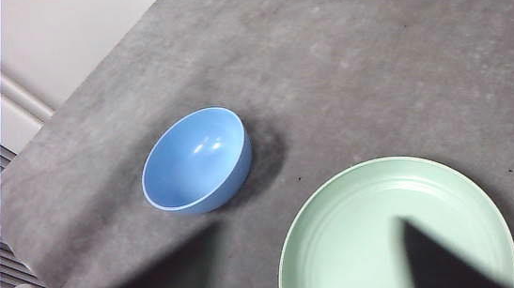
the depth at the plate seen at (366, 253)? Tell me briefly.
Maybe 15.1 inches.
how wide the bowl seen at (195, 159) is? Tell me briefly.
Maybe 5.1 inches.
